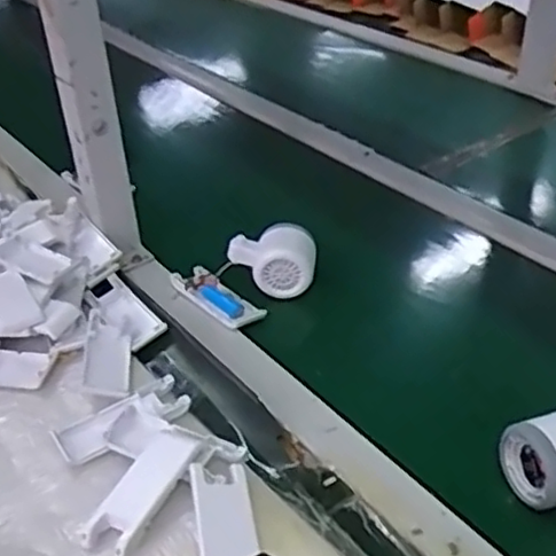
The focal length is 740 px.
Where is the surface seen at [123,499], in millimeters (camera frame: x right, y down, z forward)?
(-107, 153, 500)

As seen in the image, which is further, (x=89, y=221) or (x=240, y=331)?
(x=89, y=221)

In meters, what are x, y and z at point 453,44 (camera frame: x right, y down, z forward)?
(0.305, -0.407, 1.305)

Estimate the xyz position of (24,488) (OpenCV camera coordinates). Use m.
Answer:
(-0.185, 0.154, 0.527)

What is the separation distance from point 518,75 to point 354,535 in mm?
824

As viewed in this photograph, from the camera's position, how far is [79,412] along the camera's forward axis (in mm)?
576

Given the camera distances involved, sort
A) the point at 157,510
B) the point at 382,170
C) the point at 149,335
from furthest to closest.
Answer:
the point at 382,170
the point at 149,335
the point at 157,510

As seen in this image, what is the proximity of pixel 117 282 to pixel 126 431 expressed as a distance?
0.206 metres

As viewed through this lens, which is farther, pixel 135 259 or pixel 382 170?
pixel 382 170

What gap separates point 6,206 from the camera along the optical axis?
2.705 ft

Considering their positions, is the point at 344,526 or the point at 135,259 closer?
the point at 344,526

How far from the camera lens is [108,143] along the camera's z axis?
71.9cm

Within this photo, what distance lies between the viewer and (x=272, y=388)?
60.5cm

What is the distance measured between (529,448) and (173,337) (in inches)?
12.23

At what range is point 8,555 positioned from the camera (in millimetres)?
481

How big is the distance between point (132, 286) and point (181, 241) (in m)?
0.235

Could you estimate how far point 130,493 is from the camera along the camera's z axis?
0.502 metres

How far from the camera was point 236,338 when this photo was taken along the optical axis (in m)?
0.663

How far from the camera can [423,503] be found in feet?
1.670

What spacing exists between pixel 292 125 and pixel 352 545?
0.712m

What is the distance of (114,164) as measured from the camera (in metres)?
0.737

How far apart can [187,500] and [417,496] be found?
161mm

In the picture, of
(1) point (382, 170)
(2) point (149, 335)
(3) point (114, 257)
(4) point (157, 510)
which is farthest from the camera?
(1) point (382, 170)
